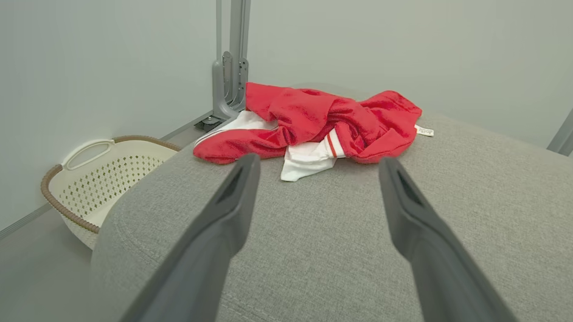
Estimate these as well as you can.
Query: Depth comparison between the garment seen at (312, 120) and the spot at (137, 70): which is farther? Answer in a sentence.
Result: Out of the garment seen at (312, 120) and the spot at (137, 70), the one further from the camera is the spot at (137, 70).
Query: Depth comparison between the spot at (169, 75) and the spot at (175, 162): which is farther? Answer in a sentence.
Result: Out of the spot at (169, 75) and the spot at (175, 162), the one further from the camera is the spot at (169, 75).
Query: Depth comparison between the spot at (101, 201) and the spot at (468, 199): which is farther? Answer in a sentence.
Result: Out of the spot at (101, 201) and the spot at (468, 199), the one further from the camera is the spot at (101, 201).
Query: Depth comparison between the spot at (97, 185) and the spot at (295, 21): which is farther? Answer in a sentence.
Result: Out of the spot at (97, 185) and the spot at (295, 21), the one further from the camera is the spot at (295, 21).
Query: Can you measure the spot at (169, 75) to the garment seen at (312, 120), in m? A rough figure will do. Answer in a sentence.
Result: The distance from the spot at (169, 75) to the garment seen at (312, 120) is 0.56 m.
